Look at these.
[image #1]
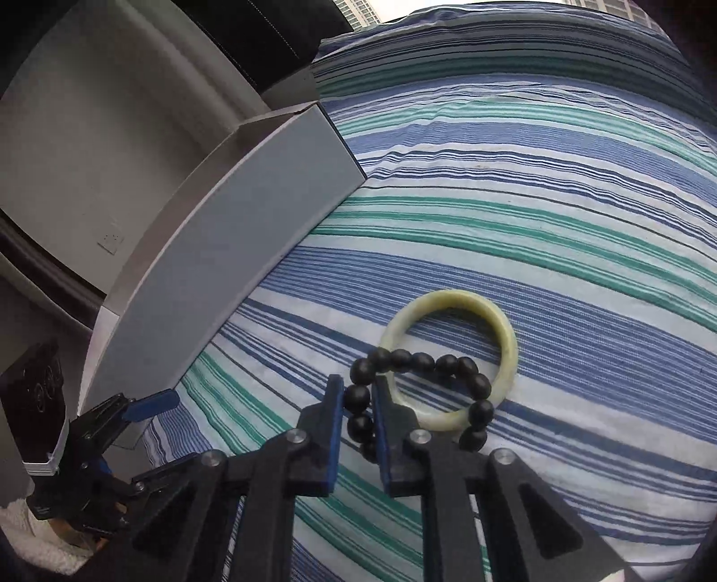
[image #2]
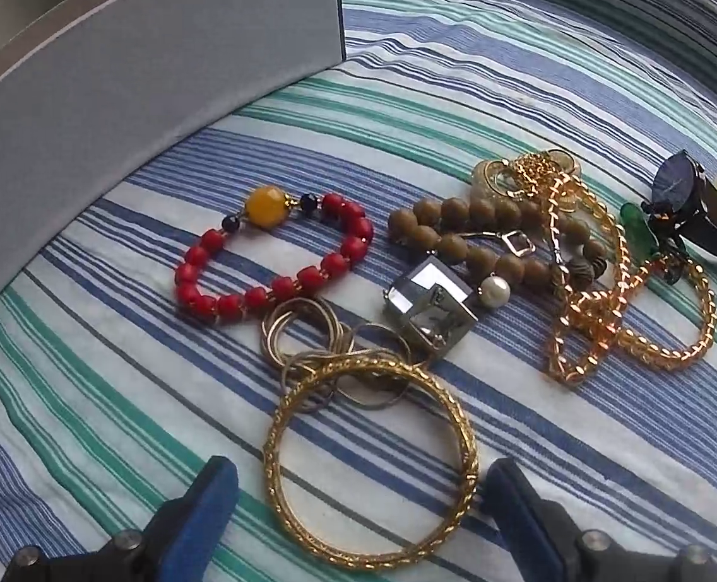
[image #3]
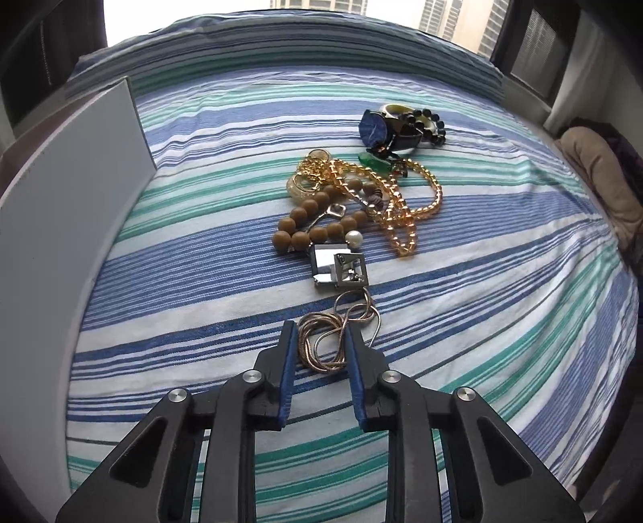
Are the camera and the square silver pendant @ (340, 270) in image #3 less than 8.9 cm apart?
No.
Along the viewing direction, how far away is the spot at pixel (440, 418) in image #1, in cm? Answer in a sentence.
From the lens, the spot at pixel (440, 418) in image #1 is about 12.4 cm away.
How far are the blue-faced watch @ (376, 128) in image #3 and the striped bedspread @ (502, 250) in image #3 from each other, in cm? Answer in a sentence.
The real-world distance between the blue-faced watch @ (376, 128) in image #3 and the striped bedspread @ (502, 250) in image #3 is approximately 16.4 cm.
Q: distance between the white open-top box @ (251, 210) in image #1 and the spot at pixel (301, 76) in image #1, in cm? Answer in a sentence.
Between the white open-top box @ (251, 210) in image #1 and the spot at pixel (301, 76) in image #1, the distance is 59.0 cm.
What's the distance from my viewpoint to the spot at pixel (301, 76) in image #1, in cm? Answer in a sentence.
The depth at the spot at pixel (301, 76) in image #1 is 50.8 cm.
